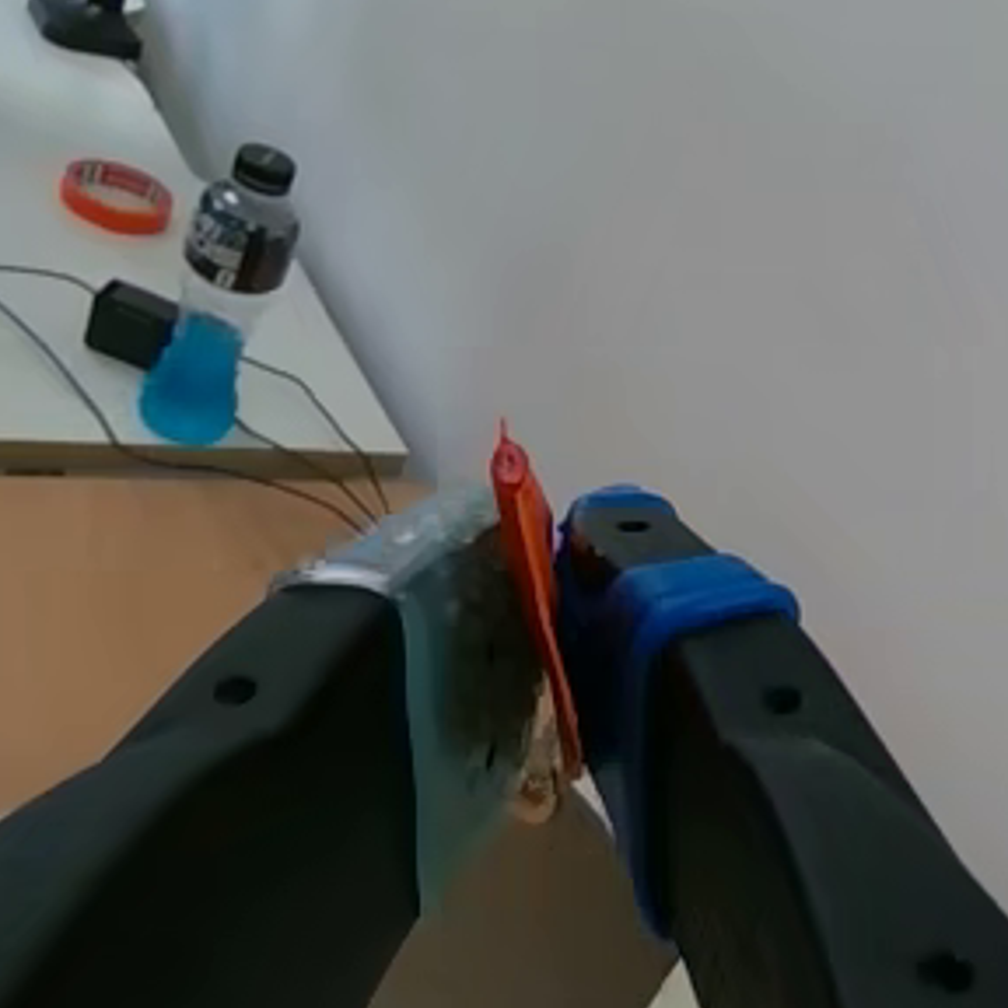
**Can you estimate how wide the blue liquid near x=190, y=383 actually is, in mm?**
62

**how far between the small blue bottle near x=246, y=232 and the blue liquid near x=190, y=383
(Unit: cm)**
14.2

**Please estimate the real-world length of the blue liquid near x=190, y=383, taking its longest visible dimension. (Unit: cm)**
9.5

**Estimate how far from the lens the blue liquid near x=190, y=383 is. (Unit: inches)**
38.9

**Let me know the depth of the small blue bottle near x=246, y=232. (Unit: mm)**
903

